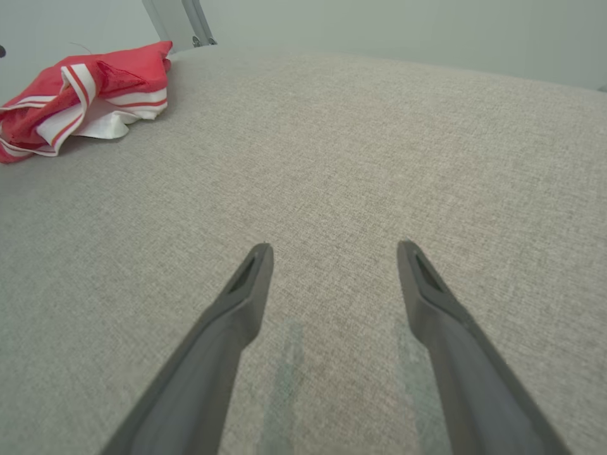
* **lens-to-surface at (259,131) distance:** 25.7cm
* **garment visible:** Yes
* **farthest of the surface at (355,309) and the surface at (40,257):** The surface at (40,257)
